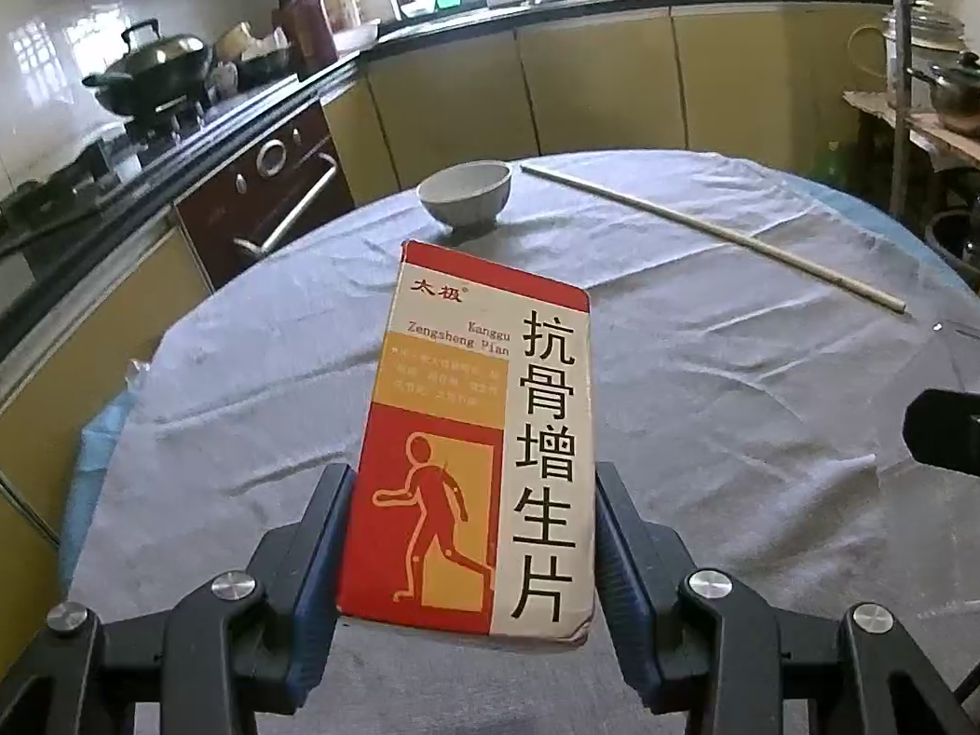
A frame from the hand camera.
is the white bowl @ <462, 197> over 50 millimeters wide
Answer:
Yep.
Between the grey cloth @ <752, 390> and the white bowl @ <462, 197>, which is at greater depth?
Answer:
The white bowl.
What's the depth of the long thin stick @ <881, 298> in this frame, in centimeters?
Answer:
~38.9 centimeters.
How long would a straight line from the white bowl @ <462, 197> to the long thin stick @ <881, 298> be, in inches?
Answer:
~17.3 inches.
